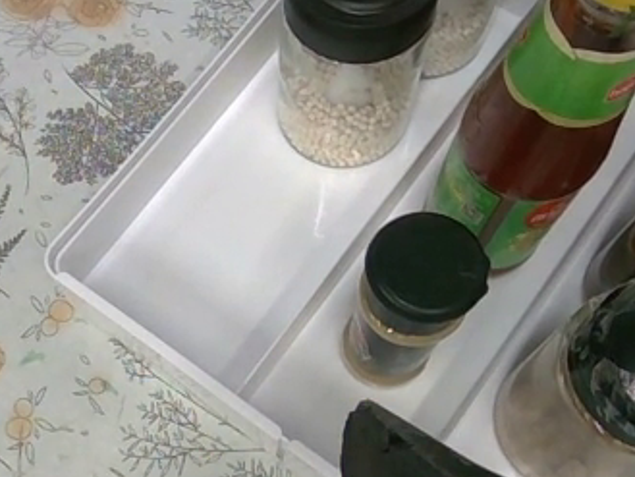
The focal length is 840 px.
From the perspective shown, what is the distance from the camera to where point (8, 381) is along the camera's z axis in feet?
1.24

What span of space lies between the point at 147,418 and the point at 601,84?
229 millimetres

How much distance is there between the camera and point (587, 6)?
0.859 feet

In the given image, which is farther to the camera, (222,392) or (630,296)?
(222,392)

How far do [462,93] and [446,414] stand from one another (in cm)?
16.7

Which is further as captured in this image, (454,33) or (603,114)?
(454,33)

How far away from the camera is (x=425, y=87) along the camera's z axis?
1.500 ft

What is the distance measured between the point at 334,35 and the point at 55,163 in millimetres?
171

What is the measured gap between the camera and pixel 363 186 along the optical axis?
430 mm

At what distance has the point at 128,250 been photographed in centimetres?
40.8

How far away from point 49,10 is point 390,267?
283mm

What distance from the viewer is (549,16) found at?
279 millimetres

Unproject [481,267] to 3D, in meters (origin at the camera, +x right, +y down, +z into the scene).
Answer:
(0.054, 0.011, 0.302)

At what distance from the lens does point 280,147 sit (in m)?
0.44

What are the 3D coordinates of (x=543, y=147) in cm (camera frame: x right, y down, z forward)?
(7.5, -3.0, 31.1)

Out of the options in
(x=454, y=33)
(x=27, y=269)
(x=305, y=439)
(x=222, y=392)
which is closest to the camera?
(x=222, y=392)

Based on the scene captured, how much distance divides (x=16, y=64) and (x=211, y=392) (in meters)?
0.23

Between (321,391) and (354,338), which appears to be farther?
(321,391)

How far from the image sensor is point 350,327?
1.221 feet

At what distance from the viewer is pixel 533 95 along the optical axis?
0.29 m

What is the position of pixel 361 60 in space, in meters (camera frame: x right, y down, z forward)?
(0.016, -0.071, 0.355)

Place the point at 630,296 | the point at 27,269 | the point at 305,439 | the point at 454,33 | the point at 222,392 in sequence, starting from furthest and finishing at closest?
the point at 454,33 > the point at 27,269 > the point at 305,439 > the point at 222,392 > the point at 630,296

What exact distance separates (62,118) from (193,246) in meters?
0.11
